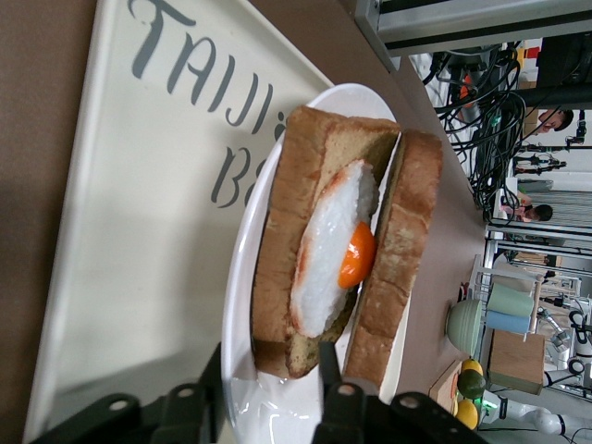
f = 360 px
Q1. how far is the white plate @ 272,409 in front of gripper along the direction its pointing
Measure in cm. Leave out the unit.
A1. 1.7

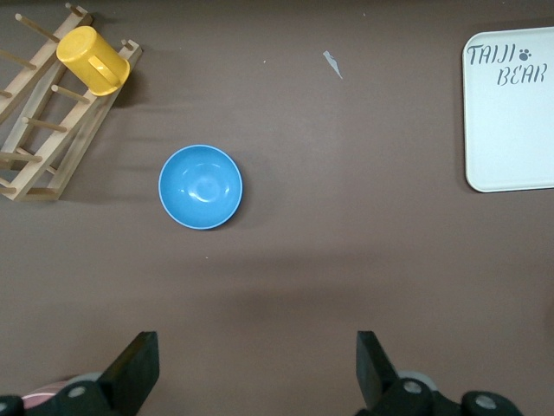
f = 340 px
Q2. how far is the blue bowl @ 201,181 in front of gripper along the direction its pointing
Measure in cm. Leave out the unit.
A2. 41.3

